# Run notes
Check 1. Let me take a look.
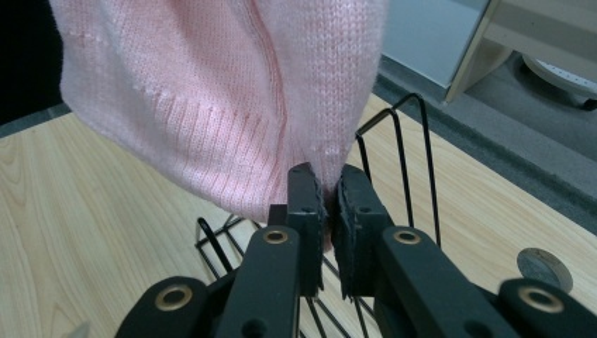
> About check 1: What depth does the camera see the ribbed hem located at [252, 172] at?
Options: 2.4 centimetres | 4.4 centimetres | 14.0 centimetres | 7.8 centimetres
14.0 centimetres
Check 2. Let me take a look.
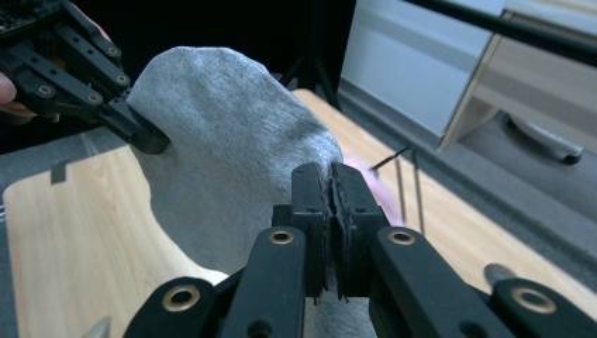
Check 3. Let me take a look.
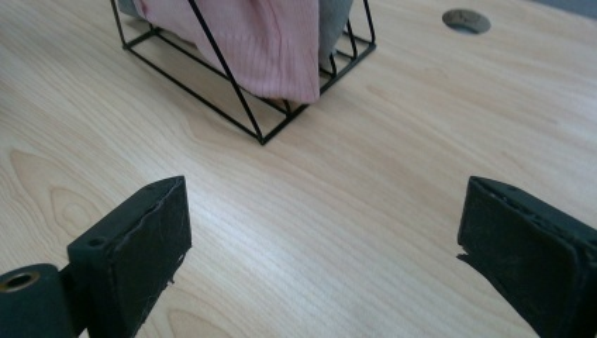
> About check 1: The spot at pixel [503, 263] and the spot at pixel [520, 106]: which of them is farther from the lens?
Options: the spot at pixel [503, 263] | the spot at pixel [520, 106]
the spot at pixel [520, 106]
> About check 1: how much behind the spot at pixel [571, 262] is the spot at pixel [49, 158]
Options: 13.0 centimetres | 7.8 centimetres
7.8 centimetres
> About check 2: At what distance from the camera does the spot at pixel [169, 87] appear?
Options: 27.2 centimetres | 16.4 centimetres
16.4 centimetres
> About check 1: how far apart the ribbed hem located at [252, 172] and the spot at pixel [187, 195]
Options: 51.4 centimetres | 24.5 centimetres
24.5 centimetres
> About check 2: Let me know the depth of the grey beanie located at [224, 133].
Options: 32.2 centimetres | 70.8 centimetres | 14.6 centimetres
14.6 centimetres
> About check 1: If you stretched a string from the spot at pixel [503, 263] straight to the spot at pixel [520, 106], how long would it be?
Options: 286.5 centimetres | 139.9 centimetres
139.9 centimetres
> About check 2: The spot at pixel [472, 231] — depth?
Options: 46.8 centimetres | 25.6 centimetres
46.8 centimetres
